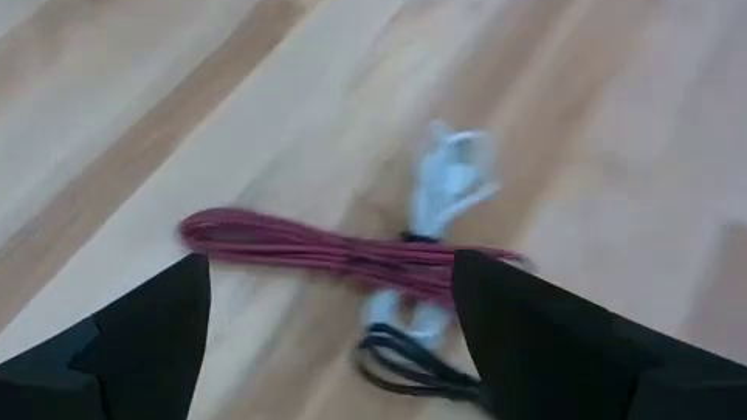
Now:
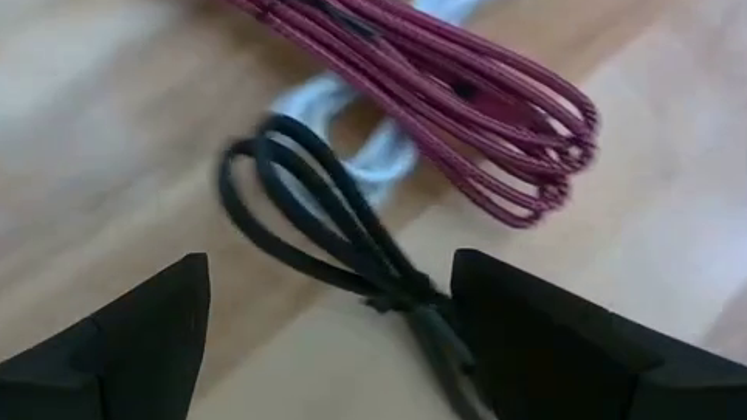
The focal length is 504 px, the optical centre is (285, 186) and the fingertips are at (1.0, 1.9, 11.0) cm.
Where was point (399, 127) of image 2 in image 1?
[431, 304]
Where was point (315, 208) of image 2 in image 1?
[406, 360]
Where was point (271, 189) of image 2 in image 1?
[379, 360]
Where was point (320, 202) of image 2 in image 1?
[406, 356]
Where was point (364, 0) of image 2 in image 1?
[390, 249]
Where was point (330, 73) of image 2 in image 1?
[385, 289]
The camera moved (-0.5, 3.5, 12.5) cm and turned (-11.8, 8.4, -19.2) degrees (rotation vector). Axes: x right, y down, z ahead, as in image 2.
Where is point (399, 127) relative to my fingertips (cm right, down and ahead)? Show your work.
Same point in image 1: (431, 304)
Lens distortion: small
Without the rotation = (431, 304) rotated by (11.8, -8.4, 19.2) degrees = (324, 225)
Parallax in y = 225 − 127 = 98 px
Pixels from centre = 225 − 186 = 39 px
Depth = (focal length × move down − pixels from centre × move ahead) ÷ parallax = (504 × 3.5 − 39 × 12.5) ÷ 98 = (1764 − 487.5) ÷ 98 = 1276.5 ÷ 98 = 13.0 cm
Right of the camera = (x − centre x) × depth ÷ focal length = (399 − 285) × 13.0 ÷ 504 = 2.9 cm
Down from the camera = (y − centre y) × depth ÷ focal length = (127 − 186) × 13.0 ÷ 504 = -1.5 cm
Offset = (right, down, depth) − fingertips = (2.9, -1.5, 13.0) − (1.0, 1.9, 11.0) = (1.9, -3.4, 2.0) cm
Between the fingers? no
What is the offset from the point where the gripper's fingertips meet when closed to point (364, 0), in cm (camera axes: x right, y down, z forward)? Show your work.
Same point in image 1: (390, 249)
Lens distortion: small
Without the rotation = (390, 249) rotated by (11.8, -8.4, 19.2) degrees = (306, 164)
Parallax in y = 164 − 0 = 164 px
Pixels from centre = 164 − 186 = -22 px
Depth = (focal length × move down − pixels from centre × move ahead) ÷ parallax = (504 × 3.5 − (-22) × 12.5) ÷ 164 = (1764 − (-275)) ÷ 164 = 2039 ÷ 164 = 12.4 cm
Right of the camera = (x − centre x) × depth ÷ focal length = (364 − 285) × 12.4 ÷ 504 = 1.9 cm
Down from the camera = (y − centre y) × depth ÷ focal length = (0 − 186) × 12.4 ÷ 504 = -4.6 cm
Offset = (right, down, depth) − fingertips = (1.9, -4.6, 12.4) − (1.0, 1.9, 11.0) = (0.9, -6.5, 1.4) cm
Between the fingers? no
